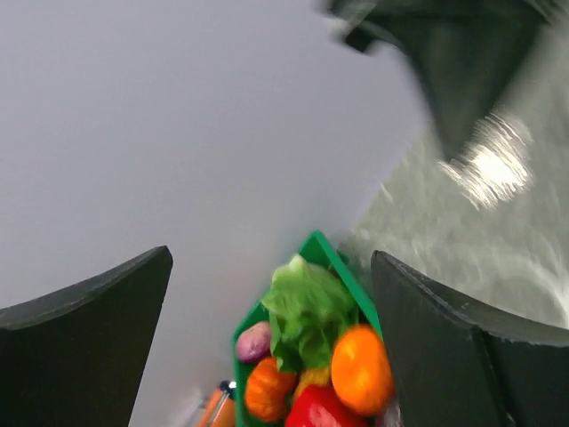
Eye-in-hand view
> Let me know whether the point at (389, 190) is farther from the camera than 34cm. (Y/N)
Y
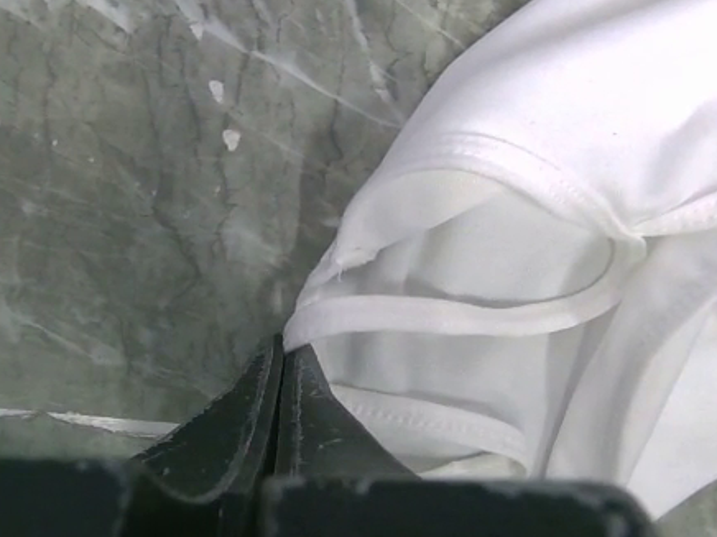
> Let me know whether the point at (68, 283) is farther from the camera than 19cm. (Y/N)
N
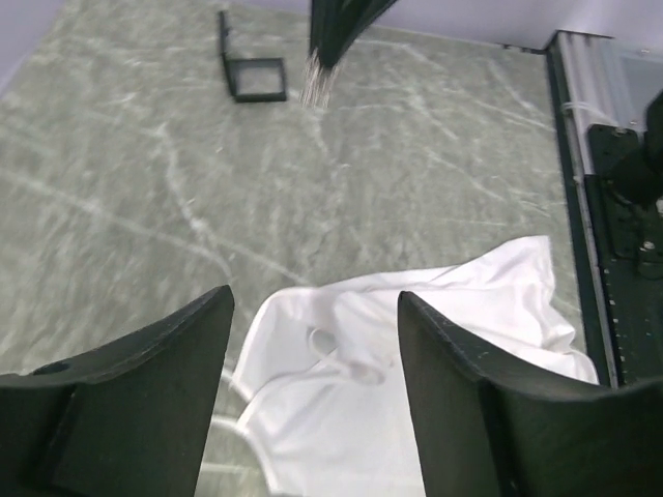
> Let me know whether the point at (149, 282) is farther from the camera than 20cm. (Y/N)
Y
